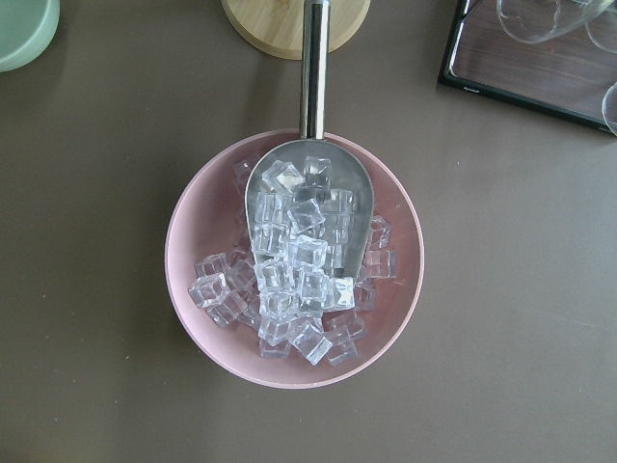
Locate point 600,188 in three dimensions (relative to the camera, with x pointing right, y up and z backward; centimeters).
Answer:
(29.9, 4.3, -45.8)

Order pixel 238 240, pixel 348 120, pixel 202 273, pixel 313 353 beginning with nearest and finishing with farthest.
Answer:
1. pixel 313 353
2. pixel 202 273
3. pixel 238 240
4. pixel 348 120

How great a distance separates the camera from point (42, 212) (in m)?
0.42

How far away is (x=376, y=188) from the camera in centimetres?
37.8

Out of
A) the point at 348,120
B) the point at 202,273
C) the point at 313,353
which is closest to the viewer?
the point at 313,353

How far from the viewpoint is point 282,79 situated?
441 mm

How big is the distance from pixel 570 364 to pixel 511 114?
26.1cm

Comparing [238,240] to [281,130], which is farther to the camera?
[238,240]

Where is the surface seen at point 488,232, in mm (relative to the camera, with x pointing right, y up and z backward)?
(180, -3, -450)

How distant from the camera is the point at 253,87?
1.439ft

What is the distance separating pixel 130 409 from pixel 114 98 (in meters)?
0.30

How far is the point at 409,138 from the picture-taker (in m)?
0.45

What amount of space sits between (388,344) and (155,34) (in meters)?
0.36

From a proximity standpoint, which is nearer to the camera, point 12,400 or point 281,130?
point 281,130

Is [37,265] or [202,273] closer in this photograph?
[202,273]

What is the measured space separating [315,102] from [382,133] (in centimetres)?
14.4

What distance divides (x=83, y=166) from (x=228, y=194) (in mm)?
152

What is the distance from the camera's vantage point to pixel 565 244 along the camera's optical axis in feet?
1.49

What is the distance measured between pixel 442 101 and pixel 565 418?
34.4 cm

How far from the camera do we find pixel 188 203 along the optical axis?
0.34 meters

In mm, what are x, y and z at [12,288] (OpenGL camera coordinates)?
(-280, -55, -419)

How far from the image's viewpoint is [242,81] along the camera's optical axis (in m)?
0.44

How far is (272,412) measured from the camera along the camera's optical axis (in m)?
0.43
